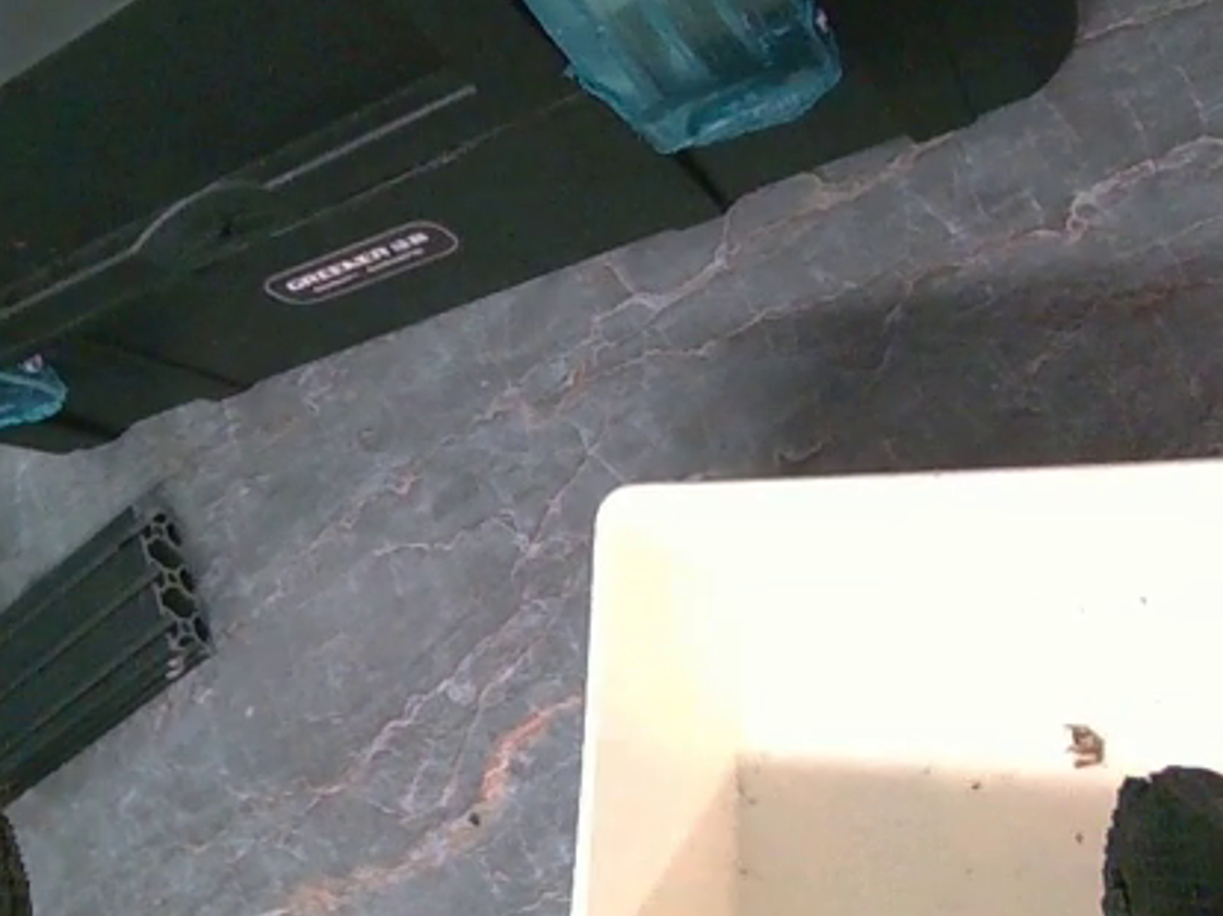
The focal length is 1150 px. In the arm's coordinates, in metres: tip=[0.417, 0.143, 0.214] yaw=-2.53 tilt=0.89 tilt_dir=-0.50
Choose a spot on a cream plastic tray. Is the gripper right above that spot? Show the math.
Cream plastic tray: at (846, 822)
Where the gripper would land: (965, 823)
Gap right in the picture ≈ -0.027 m
Gap up in the picture ≈ 0.000 m
Picture right, in the arm's axes = (cos(yaw), sin(yaw)) = (cos(-2.53), sin(-2.53)) = (-0.819, -0.574)
Picture up, in the arm's axes = (-sin(yaw), cos(yaw)) = (0.574, -0.819)
Move = gap right · picture right + gap up · picture up = -0.027 · (-0.819, -0.574) + 0.000 · (0.574, -0.819) = (0.022, 0.015) m
New position = tip + move = (0.417, 0.143) + (0.022, 0.015) = (0.439, 0.158) m
Length of the move = √(0.022² + 0.015²) = 0.027 m
Lined up (within 0.02 m)? 0.027 ≥ 0.02, so no
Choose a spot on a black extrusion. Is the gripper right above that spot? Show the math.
Black extrusion: at (104, 633)
Where the gripper would land: (965, 823)
Gap right in the picture ≈ -0.278 m
Gap up in the picture ≈ 0.062 m
Picture right, in the arm's axes = (cos(yaw), sin(yaw)) = (cos(-2.53), sin(-2.53)) = (-0.819, -0.574)
Picture up, in the arm's axes = (-sin(yaw), cos(yaw)) = (0.574, -0.819)
Move = gap right · picture right + gap up · picture up = -0.278 · (-0.819, -0.574) + 0.062 · (0.574, -0.819) = (0.263, 0.109) m
New position = tip + move = (0.417, 0.143) + (0.263, 0.109) = (0.680, 0.252) m
Length of the move = √(0.263² + 0.109²) = 0.285 m
Lined up (within 0.02 m)? 0.285 ≥ 0.02, so no
